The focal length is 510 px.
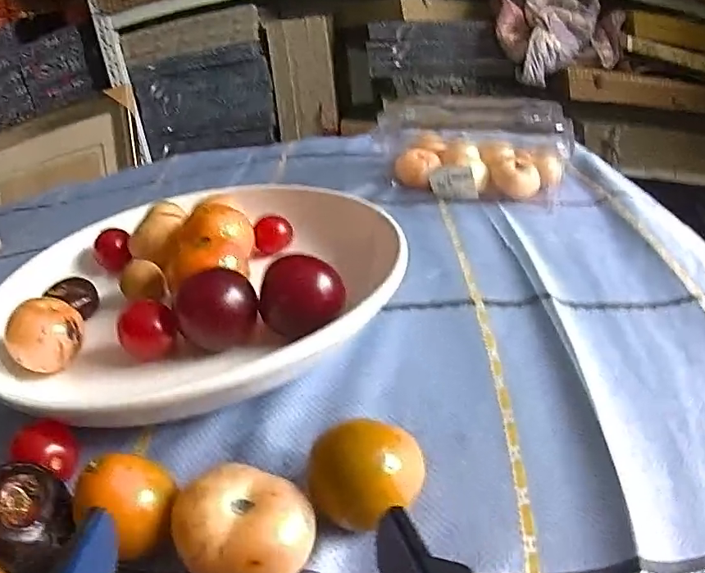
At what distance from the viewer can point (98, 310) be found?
0.289 metres

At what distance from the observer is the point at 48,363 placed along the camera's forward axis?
0.717ft

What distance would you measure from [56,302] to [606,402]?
27.8cm

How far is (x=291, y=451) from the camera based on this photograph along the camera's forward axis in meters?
0.192

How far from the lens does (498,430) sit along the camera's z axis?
0.196m

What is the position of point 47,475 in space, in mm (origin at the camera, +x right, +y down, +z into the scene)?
(-110, 66, 150)

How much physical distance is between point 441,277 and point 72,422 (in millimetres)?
222

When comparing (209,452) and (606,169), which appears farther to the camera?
(606,169)

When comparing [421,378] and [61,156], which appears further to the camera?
[61,156]

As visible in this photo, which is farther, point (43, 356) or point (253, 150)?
point (253, 150)

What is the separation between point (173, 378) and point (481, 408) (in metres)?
0.142

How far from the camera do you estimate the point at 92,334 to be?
0.265 m

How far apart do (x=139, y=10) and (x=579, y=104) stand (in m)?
1.176

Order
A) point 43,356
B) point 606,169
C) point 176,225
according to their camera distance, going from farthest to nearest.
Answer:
1. point 606,169
2. point 176,225
3. point 43,356

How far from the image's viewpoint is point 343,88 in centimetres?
138.3

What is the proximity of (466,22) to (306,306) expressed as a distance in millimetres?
1252

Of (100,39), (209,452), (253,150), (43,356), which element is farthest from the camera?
(100,39)

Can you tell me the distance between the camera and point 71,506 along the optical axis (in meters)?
0.148

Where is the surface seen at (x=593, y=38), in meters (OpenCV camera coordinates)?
(0.646, -0.660, 1.089)

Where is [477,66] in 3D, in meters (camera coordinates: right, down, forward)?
(0.352, -0.590, 1.231)

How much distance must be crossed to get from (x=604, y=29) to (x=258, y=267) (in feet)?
4.189

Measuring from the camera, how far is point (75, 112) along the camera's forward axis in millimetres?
1261

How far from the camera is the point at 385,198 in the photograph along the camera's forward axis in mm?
434
